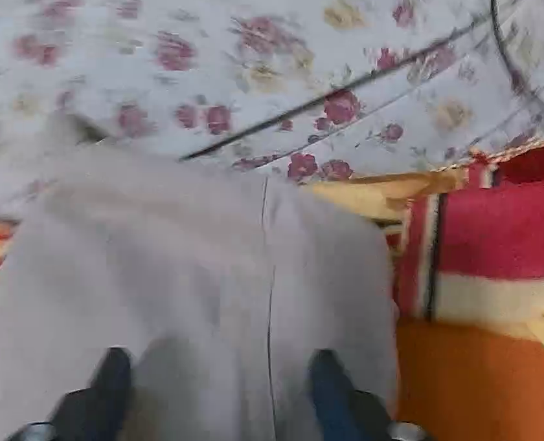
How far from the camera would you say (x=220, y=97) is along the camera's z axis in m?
0.269

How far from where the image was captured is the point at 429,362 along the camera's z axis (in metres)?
0.187

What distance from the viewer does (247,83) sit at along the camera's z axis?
10.41 inches

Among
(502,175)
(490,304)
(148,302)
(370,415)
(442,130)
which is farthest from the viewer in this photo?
(442,130)

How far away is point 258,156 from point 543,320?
0.725ft

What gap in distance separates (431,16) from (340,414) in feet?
0.852

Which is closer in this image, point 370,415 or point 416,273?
point 370,415

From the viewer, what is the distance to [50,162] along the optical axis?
0.966 feet

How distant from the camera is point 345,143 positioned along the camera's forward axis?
0.279 meters

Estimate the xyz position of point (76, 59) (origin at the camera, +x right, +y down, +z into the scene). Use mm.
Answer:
(-151, -132, 271)

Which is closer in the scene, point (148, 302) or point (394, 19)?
point (148, 302)

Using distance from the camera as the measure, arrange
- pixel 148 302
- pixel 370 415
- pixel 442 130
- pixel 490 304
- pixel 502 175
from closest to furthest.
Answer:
1. pixel 370 415
2. pixel 148 302
3. pixel 490 304
4. pixel 502 175
5. pixel 442 130

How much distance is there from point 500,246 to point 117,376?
21.4cm

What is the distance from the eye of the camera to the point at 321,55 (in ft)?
0.832

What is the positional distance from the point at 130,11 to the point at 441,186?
25.7 centimetres

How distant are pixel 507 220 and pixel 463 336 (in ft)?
0.250

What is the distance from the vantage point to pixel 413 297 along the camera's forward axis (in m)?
0.212

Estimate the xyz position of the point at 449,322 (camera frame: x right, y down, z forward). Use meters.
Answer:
(0.100, 0.054, 0.201)

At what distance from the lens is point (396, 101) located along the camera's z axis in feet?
0.857

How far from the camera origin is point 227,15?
25.5 centimetres

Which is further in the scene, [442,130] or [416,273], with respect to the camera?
[442,130]

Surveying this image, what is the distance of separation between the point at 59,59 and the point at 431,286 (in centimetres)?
31.7

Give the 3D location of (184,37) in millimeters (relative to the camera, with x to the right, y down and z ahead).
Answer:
(-59, -134, 261)
